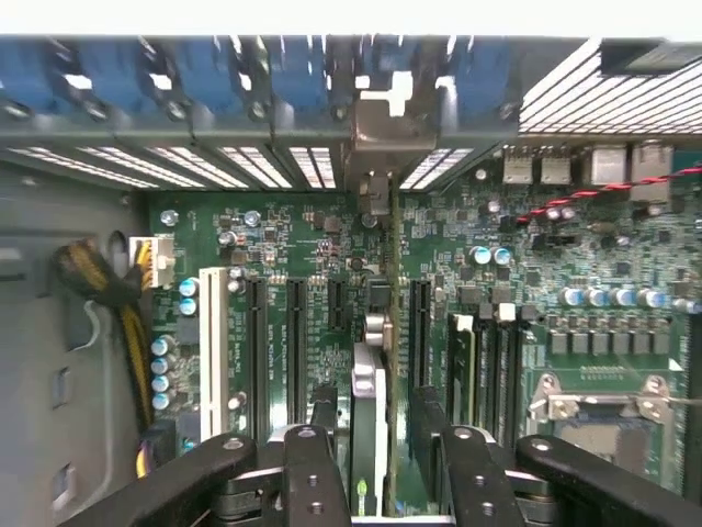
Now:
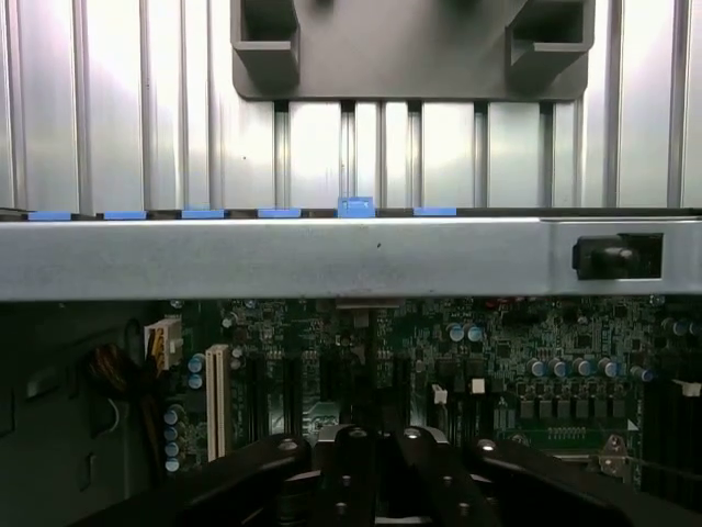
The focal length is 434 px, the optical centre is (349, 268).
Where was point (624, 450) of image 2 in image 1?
[666, 392]
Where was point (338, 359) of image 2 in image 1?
[348, 285]
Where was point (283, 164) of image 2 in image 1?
hidden
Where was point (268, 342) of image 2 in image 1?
[270, 264]
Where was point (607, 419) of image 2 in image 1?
[647, 357]
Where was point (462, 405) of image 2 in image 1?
[487, 339]
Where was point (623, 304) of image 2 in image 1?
[667, 228]
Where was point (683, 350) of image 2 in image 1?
out of view
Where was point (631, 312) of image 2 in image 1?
[675, 237]
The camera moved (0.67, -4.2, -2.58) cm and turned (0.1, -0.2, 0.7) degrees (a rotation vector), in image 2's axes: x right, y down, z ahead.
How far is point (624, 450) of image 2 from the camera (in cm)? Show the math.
Match in image 1: (666, 392)
Lens distortion: small
Without the rotation = (666, 392) rotated by (-0.1, 0.2, -0.7) degrees = (670, 389)
Parallax in y = 389 - 450 = -61 px
Pixels from centre = 389 - 268 = 121 px
Depth = (focal length * move down - pixels from centre * move ahead) / parallax = (434 * (-4.2) - 121 * (-2.58)) / (-61) = (-1822.8 - (-312.18)) / (-61) = -1510.62 / (-61) = 24.8 cm
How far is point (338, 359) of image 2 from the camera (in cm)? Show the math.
Match in image 1: (348, 285)
Lens distortion: small
Without the rotation = (348, 285) rotated by (-0.1, 0.2, -0.7) degrees = (350, 286)
Parallax in y = 286 - 359 = -73 px
Pixels from centre = 286 - 268 = 18 px
Depth = (focal length * move down - pixels from centre * move ahead) / parallax = (434 * (-4.2) - 18 * (-2.58)) / (-73) = (-1822.8 - (-46.44)) / (-73) = -1776.36 / (-73) = 24.3 cm
